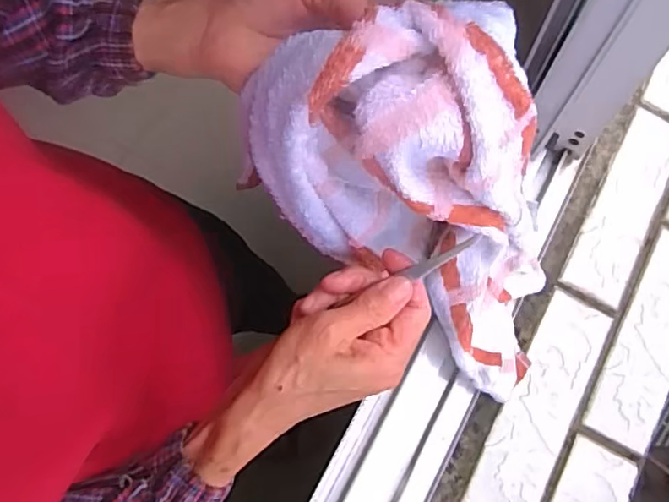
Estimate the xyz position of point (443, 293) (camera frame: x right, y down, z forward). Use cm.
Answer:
(7.3, 2.8, 39.5)

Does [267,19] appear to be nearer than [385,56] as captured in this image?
No

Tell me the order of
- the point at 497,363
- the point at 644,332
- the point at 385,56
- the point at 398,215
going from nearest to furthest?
the point at 385,56
the point at 398,215
the point at 497,363
the point at 644,332

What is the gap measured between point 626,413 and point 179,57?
0.43m

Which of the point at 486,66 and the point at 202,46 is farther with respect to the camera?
the point at 202,46

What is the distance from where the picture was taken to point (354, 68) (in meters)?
0.24

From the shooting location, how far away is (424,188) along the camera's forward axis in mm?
289

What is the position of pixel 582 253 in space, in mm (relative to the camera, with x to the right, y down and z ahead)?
(219, 2, 514)

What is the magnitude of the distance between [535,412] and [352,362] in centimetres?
22.7

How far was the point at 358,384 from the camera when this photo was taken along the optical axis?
323mm

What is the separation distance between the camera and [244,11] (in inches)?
11.70

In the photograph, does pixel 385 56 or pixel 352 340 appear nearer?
pixel 385 56

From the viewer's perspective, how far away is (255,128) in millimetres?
284

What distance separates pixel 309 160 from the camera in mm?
281

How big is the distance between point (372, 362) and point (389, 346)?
0.045ft

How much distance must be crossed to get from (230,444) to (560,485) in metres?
0.28

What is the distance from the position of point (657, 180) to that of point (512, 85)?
35.5 cm

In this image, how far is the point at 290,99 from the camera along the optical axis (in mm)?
251

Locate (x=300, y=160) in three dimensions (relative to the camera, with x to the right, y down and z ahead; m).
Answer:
(-0.015, -0.041, 0.272)

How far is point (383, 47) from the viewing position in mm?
241

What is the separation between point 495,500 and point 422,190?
292mm

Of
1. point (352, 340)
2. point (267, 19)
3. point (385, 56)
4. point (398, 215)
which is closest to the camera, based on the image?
point (385, 56)

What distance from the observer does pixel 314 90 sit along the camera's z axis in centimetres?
24.1
